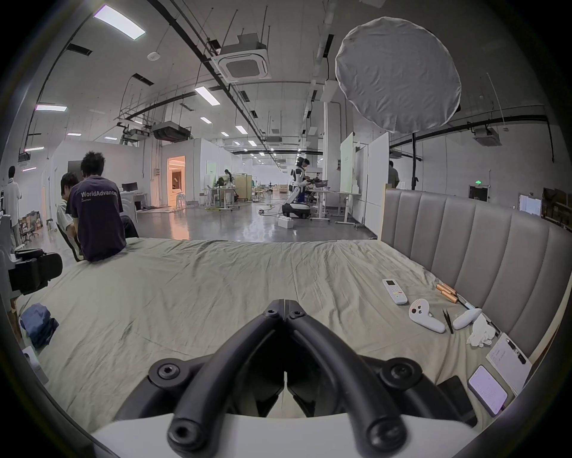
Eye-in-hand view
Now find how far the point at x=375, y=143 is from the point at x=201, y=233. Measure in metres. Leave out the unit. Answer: 3.69
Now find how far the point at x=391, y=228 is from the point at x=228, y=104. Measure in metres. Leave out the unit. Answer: 7.15
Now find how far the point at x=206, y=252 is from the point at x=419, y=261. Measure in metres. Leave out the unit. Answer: 1.06
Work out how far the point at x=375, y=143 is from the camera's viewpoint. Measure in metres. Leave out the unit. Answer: 2.59
